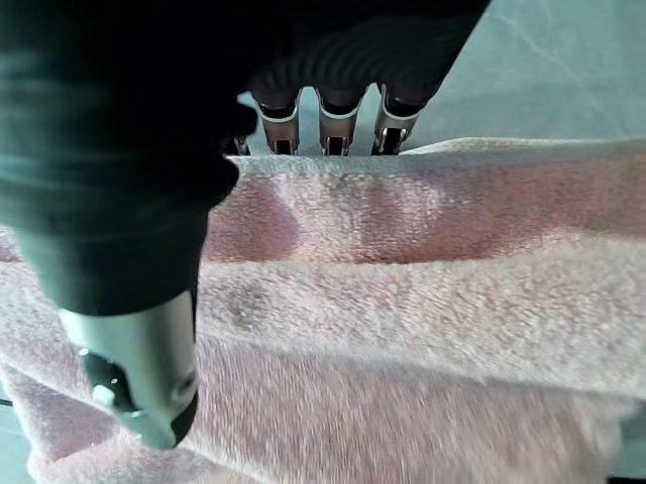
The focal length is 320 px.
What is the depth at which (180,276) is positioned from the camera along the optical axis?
0.208 ft

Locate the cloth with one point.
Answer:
[424, 304]

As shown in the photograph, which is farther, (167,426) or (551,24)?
(551,24)

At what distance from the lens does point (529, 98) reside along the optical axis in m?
0.18

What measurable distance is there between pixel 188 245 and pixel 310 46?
4.6cm

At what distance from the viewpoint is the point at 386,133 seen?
12.1 centimetres

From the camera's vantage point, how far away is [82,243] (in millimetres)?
51

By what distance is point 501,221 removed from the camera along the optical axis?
4.26 inches

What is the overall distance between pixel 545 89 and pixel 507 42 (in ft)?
0.11

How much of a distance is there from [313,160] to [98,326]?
0.264ft

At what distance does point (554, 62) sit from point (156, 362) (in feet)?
0.77

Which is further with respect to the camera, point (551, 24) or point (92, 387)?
point (551, 24)

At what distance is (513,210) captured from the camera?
0.353 feet

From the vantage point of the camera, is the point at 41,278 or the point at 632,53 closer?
the point at 41,278

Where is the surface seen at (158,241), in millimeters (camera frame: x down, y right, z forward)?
(-2, -26, 55)

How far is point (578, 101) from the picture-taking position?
0.18 metres

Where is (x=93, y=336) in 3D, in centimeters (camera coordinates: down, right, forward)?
(1.6, -4.2, 6.3)

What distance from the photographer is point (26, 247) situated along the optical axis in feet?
0.20
